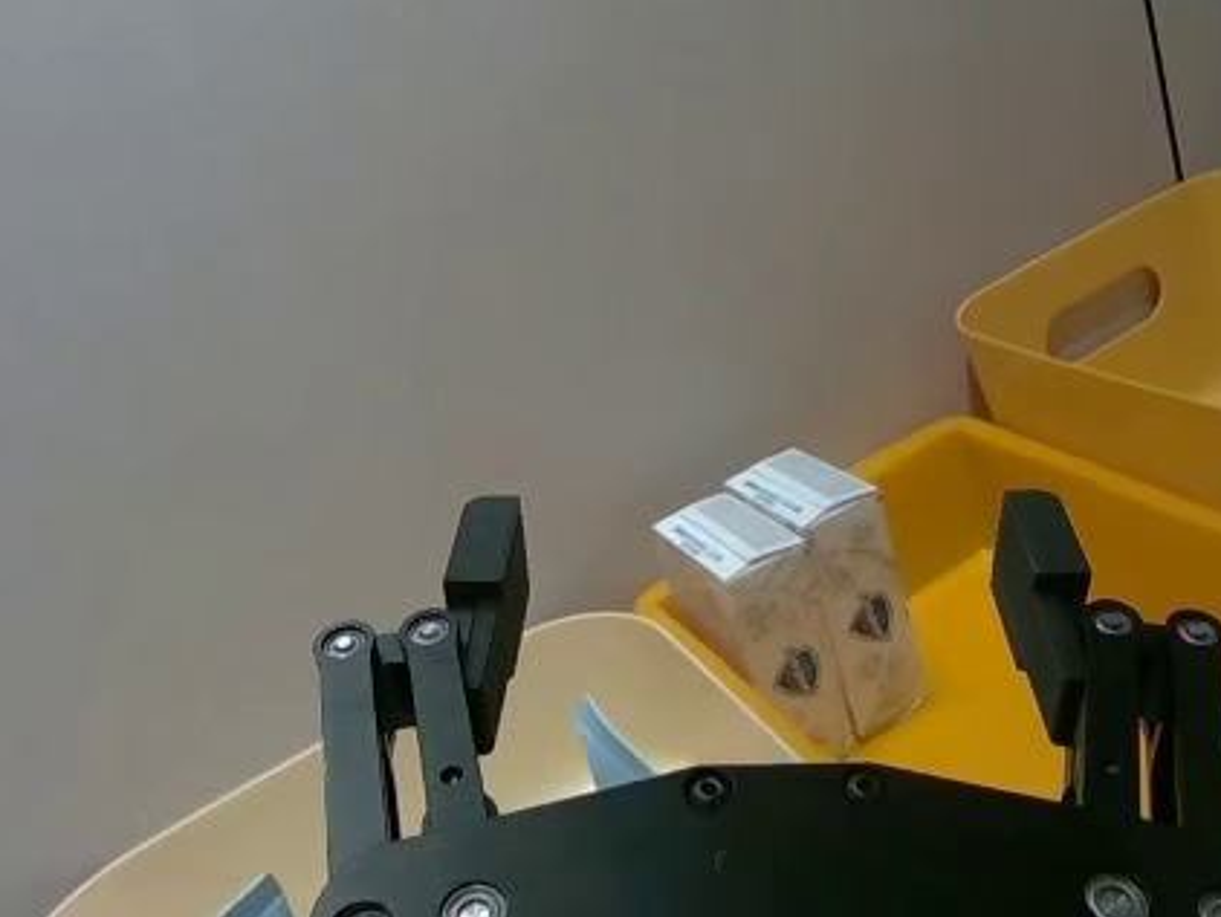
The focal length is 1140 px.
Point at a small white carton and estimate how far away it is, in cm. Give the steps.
Pixel: (805, 493)
Opposite edges: (784, 453), (916, 706)
Size in pixels = sqrt((916 - 784)^2 + (706 - 453)^2) = 285 px
True size ≈ 11.4 cm
Depth = focal length * true size / size in pixels = 1140 * 11.4 / 285 = 45.6 cm
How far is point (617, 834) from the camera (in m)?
0.120
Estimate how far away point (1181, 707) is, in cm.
14.6
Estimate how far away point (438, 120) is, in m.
0.410
